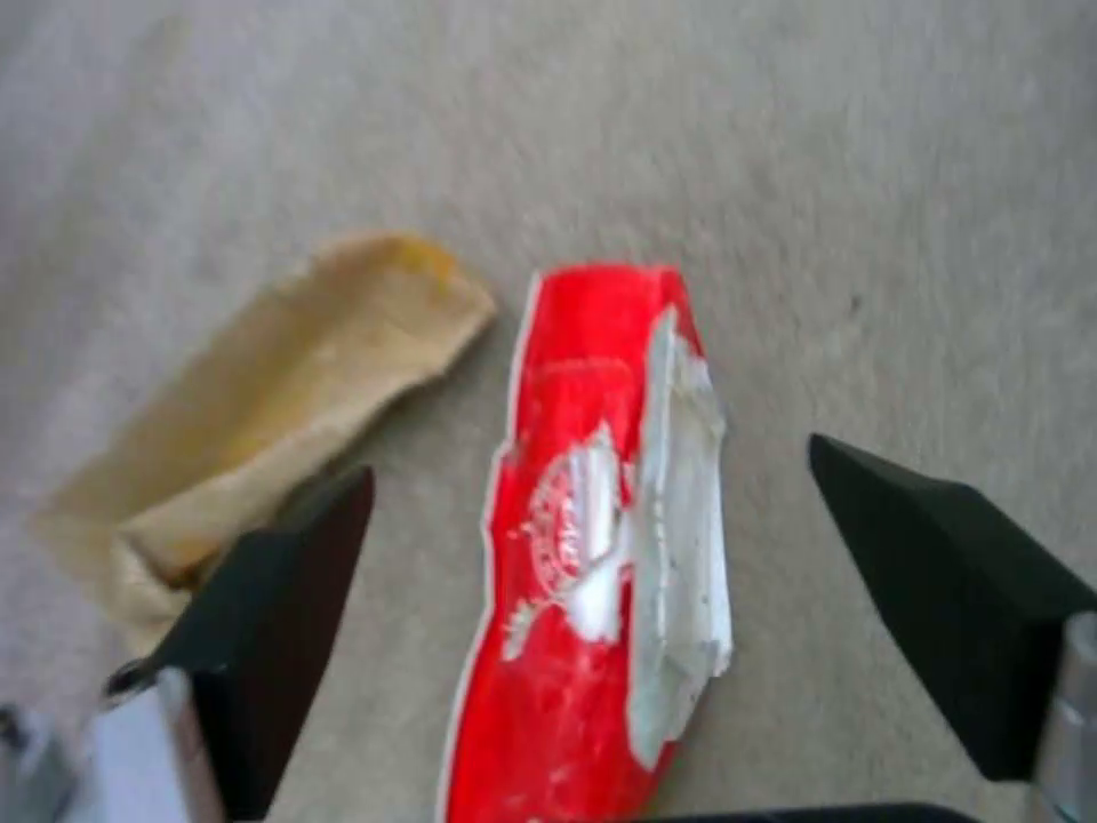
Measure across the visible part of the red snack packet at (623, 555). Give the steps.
Physical size: about 8.7 cm
Edge pixels: (486, 533), (727, 573)
Size in the image = sqrt((727 - 486)^2 + (573 - 533)^2) = 244 px
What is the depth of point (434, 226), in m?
0.288
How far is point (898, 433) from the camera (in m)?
0.204
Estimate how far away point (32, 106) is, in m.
0.418
